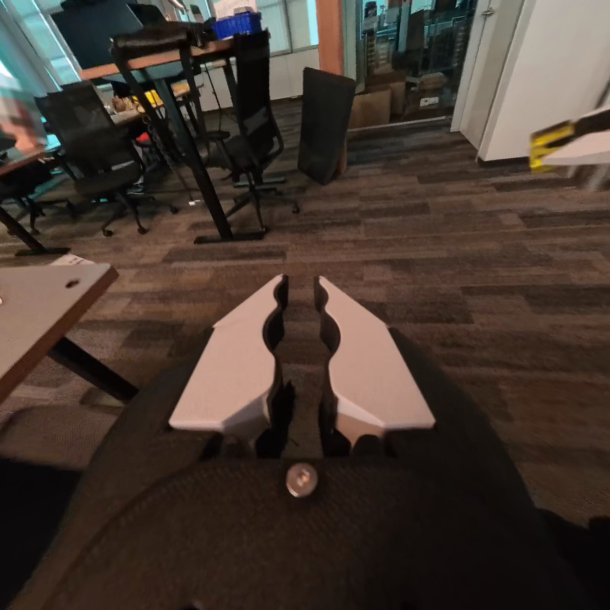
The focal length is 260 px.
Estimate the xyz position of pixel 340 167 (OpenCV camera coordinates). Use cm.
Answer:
(35.0, -135.7, 252.7)

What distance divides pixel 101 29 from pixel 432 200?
6.35 m

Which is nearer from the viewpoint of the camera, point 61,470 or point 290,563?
point 290,563

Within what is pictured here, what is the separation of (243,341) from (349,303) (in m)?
0.05

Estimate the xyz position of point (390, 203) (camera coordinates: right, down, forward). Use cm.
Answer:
(68.7, -81.1, 204.5)

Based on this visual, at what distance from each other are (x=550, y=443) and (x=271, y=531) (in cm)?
120.3

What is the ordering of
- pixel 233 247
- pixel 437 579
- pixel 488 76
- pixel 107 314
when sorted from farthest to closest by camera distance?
pixel 488 76, pixel 233 247, pixel 107 314, pixel 437 579

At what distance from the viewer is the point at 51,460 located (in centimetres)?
37.0

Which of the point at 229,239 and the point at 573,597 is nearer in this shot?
the point at 573,597

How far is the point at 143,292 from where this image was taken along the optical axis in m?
1.73

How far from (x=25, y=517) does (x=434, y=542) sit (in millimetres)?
350

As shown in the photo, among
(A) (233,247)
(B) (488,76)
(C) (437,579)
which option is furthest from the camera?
(B) (488,76)

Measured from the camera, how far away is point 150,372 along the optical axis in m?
1.26

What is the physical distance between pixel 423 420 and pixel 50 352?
1.16 metres

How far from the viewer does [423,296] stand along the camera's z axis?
134.4cm

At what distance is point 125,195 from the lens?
2.28 m

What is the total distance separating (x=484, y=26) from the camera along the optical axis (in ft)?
7.61

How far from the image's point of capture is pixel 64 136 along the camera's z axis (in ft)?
6.94

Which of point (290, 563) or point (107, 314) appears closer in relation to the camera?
point (290, 563)

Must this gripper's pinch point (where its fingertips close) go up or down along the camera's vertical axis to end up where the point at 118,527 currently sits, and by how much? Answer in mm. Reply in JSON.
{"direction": "down", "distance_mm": 54}

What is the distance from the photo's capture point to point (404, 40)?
164.37 inches

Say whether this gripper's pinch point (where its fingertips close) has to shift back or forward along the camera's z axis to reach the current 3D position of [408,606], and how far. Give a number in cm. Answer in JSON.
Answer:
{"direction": "back", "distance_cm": 11.5}

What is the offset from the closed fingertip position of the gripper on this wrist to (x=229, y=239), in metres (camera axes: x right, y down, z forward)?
(-0.584, -0.492, 1.827)

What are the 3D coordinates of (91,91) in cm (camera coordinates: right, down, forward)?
(-174.1, -173.8, 208.5)

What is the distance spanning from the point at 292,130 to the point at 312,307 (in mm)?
3830

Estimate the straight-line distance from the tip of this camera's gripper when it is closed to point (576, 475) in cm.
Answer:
115.6

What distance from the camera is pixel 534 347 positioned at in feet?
3.49
